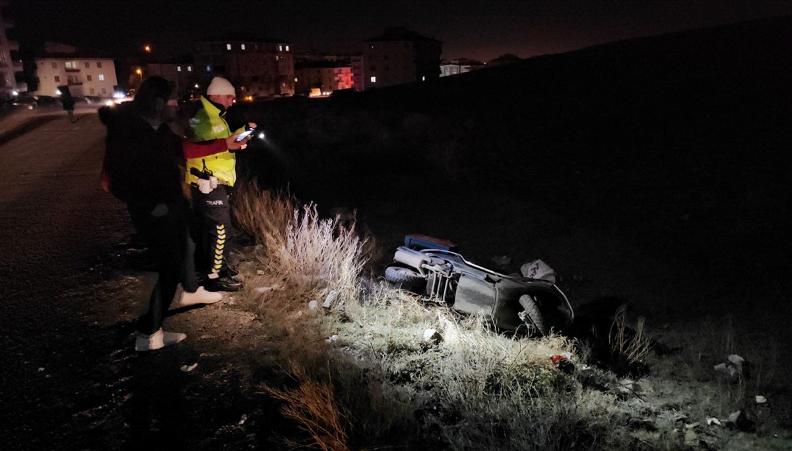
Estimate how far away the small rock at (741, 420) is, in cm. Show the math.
Opposite edges: (725, 423), (755, 423)
Actual span: about 21.1 cm
Apparent span = 755 - 725 = 30 px
Focal length: about 490 px
Depth = focal length * actual span / apparent span = 490 * 21.1 / 30 = 344.6 cm
